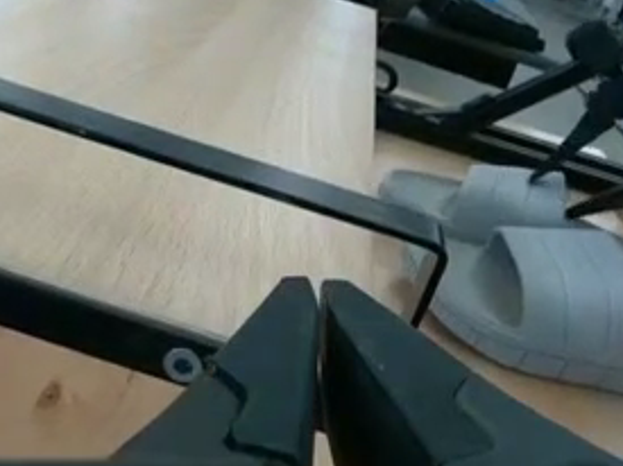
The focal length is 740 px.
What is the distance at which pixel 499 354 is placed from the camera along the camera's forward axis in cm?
45.1

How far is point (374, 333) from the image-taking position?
0.086 m

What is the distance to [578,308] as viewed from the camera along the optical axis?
44.5 centimetres

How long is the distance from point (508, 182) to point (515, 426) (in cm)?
51.8

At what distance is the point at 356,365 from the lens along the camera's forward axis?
3.25 inches

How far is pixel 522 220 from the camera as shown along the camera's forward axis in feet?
1.778

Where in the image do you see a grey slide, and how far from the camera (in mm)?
[585,299], 450 mm

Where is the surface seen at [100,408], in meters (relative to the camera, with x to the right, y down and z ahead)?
(-0.094, 0.078, 0.324)

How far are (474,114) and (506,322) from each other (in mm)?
426

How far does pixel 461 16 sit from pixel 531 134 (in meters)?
0.312

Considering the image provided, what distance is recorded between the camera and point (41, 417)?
31.2 cm

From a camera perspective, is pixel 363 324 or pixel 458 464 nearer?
pixel 458 464

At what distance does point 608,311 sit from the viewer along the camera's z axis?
44.8 cm

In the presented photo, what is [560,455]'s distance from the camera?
0.061 m

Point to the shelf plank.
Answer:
[98, 28]

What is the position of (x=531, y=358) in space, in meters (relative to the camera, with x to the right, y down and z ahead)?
(0.128, 0.073, 0.449)

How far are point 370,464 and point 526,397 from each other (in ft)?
1.267
